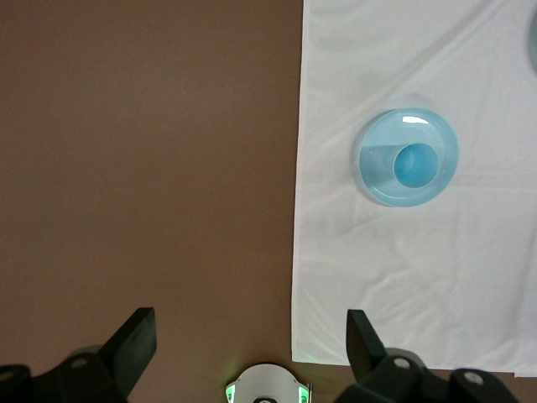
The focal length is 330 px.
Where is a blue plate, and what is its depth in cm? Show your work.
Location: (373, 190)
Edge pixels: (358, 157), (458, 157)
Size in pixels = 458 - 358 = 100 px
Physical size ≈ 18.5 cm
Depth = focal length · physical size / size in pixels = 330 · 18.5 / 100 = 61.0 cm
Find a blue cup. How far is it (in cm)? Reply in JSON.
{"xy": [416, 164], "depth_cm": 58.2}
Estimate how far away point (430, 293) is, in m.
0.678
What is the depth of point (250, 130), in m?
0.607
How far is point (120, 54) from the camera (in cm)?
57.9
